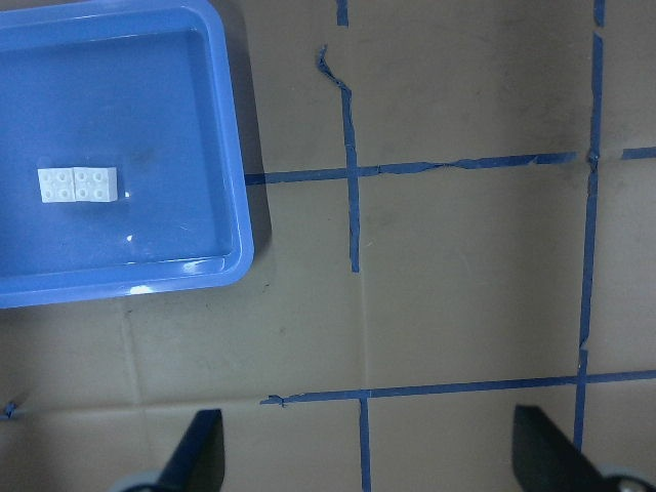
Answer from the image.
To reach the blocks at <77, 186>, the hand has to go left.
For the fingertips to be even with the blocks at <77, 186>, the arm must advance 12 inches.
